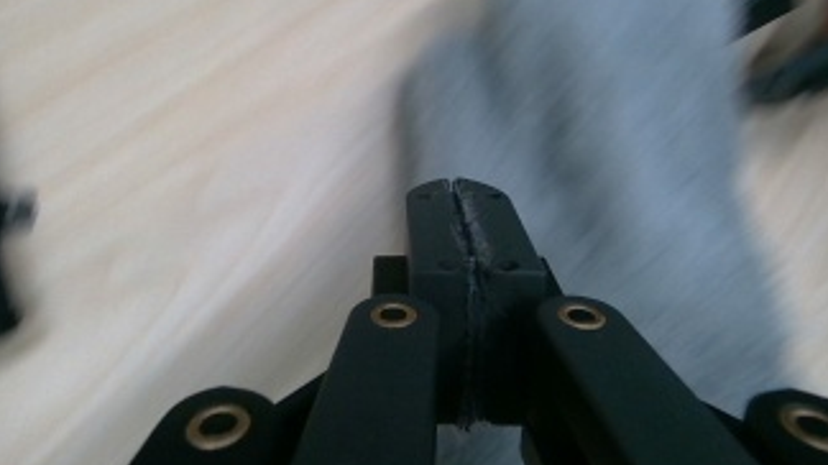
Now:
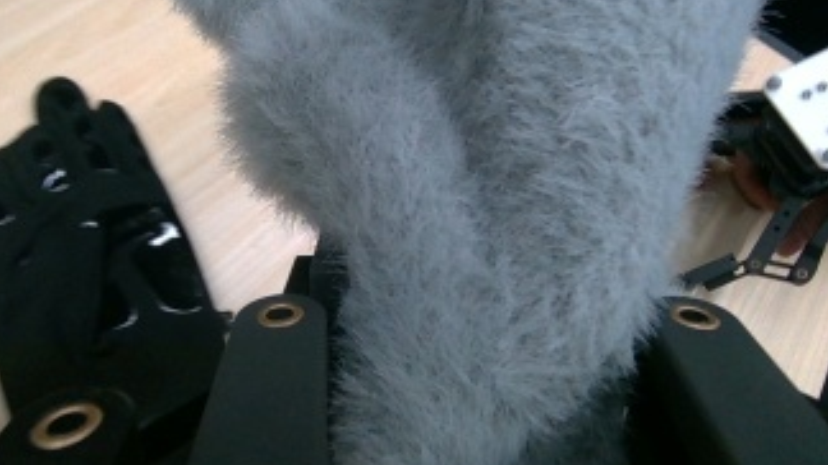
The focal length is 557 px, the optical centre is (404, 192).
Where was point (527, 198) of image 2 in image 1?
moved
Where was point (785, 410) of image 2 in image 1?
on the gripper
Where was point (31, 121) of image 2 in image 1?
out of view
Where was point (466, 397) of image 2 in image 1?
out of view
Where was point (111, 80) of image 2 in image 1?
out of view
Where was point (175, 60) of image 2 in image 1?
out of view
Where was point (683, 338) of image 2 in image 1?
on the gripper
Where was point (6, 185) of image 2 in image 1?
out of view
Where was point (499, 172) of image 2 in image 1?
moved
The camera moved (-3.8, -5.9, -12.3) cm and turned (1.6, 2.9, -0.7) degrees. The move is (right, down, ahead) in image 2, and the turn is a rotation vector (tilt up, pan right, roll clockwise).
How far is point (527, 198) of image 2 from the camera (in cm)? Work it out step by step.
In image 1: it moved, so can't triangulate
Estimated depth: about 7.1 cm
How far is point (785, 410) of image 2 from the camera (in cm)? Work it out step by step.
In image 1: it moves with the camera, so can't triangulate
Estimated depth: about 5.6 cm
